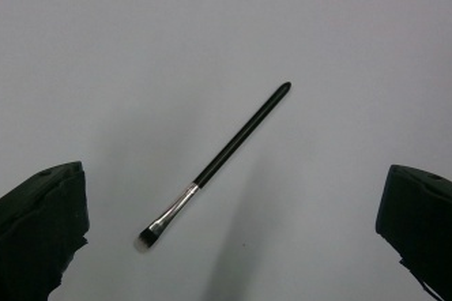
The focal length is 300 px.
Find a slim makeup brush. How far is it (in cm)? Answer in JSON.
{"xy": [149, 236], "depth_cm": 18.9}
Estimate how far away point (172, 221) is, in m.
0.193
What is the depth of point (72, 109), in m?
0.225
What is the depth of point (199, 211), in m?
0.194
